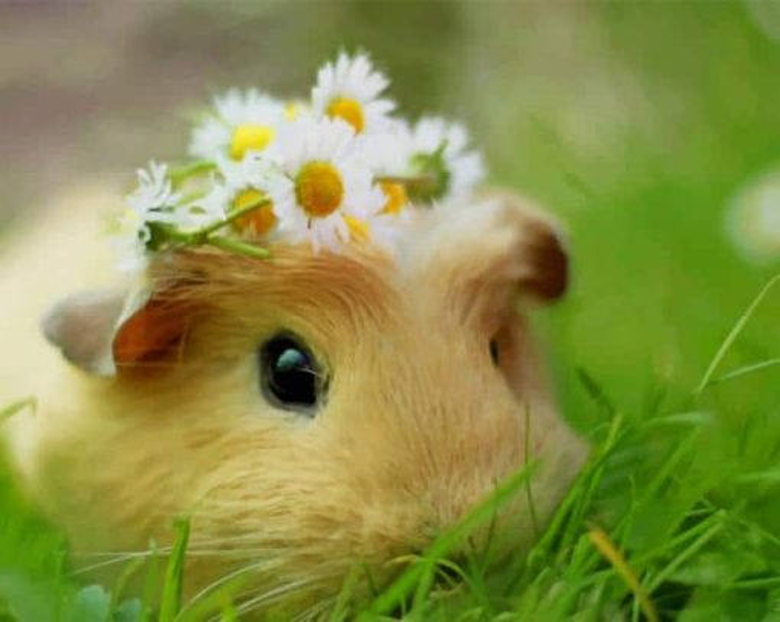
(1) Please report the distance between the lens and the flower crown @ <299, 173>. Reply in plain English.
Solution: The camera is 34.4 centimetres from the flower crown @ <299, 173>.
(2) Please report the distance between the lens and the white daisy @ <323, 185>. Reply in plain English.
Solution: The camera is 34.5 centimetres from the white daisy @ <323, 185>.
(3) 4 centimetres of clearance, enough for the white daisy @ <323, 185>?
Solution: yes
